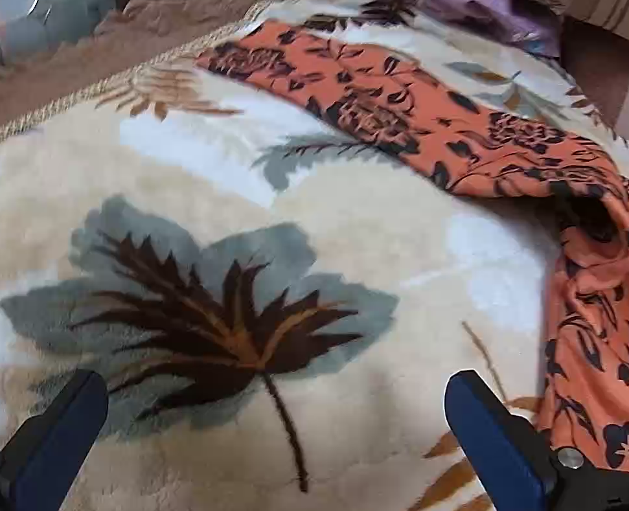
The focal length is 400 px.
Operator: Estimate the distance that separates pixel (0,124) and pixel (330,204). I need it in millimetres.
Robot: approx. 250 mm
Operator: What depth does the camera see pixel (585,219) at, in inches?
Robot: approx. 8.4 in
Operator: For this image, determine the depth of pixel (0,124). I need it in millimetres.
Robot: approx. 215 mm
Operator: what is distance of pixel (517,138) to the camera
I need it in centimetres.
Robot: approx. 28.0 cm
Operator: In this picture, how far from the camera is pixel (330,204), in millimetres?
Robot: approx. 212 mm
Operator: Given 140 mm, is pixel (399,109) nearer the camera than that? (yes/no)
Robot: no
